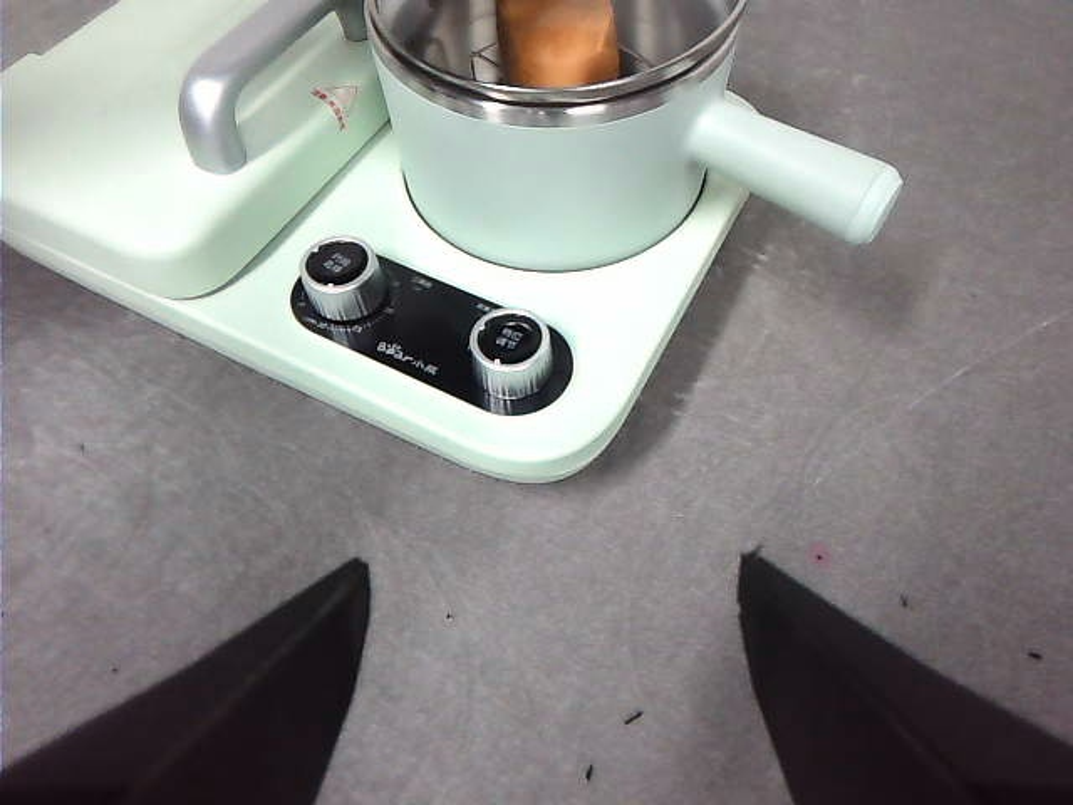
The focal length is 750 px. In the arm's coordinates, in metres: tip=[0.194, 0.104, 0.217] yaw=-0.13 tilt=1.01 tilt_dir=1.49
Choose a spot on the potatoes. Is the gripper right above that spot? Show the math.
Potatoes: pixel (559, 36)
Going straight down, the gripper lands at: (586, 795)
Error right in the image ≈ -0.001 m
Error up in the image ≈ 0.260 m
Image right, in the arm's axes = (cos(yaw), sin(yaw)) = (cos(-0.13), sin(-0.13)) = (0.992, -0.130)
Image up, in the arm's axes = (-sin(yaw), cos(yaw)) = (0.130, 0.992)
Move = error right × image right + error up × image up = -0.001 × (0.992, -0.130) + 0.260 × (0.130, 0.992) = (0.033, 0.258) m
New position = tip + move = (0.194, 0.104) + (0.033, 0.258) = (0.227, 0.362) m
Distance to move = √(0.033² + 0.258²) = 0.260 m
Lined up (within 0.02 m)? 0.260 ≥ 0.02, so no
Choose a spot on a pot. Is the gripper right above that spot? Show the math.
Pot: pixel (552, 185)
Going straight down, the gripper lands at: (586, 795)
Error right in the image ≈ -0.005 m
Error up in the image ≈ 0.201 m
Image right, in the arm's axes = (cos(yaw), sin(yaw)) = (cos(-0.13), sin(-0.13)) = (0.992, -0.130)
Image up, in the arm's axes = (-sin(yaw), cos(yaw)) = (0.130, 0.992)
Move = error right × image right + error up × image up = -0.005 × (0.992, -0.130) + 0.201 × (0.130, 0.992) = (0.021, 0.200) m
New position = tip + move = (0.194, 0.104) + (0.021, 0.200) = (0.215, 0.304) m
Distance to move = √(0.021² + 0.200²) = 0.201 m
Lined up (within 0.02 m)? 0.201 ≥ 0.02, so no
